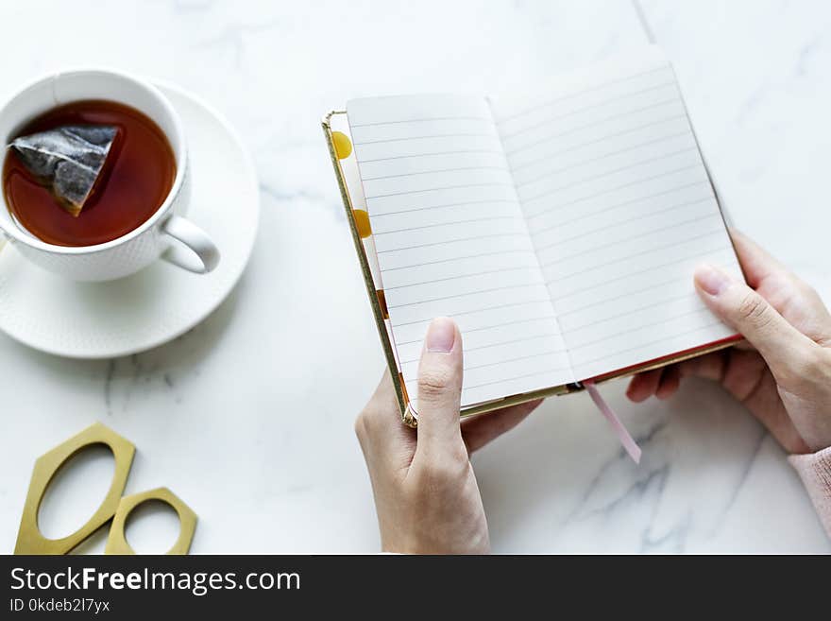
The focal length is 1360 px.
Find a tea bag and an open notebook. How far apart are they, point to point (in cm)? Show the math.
Tea bag: pixel (67, 160), depth ≈ 62.8 cm
Open notebook: pixel (536, 227), depth ≈ 64.8 cm
Offset across the image ≈ 22.0 cm
Depth offset = 64.8 − 62.8 = 2.0 cm
Distance = √(offset across the image² + depth offset²) = √(22.0² + 2.0²) = 22.1 cm
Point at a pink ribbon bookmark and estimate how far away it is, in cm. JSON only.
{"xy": [614, 422], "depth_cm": 66.1}
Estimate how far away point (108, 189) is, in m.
0.640
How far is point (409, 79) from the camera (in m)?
0.724
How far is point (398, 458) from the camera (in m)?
0.634
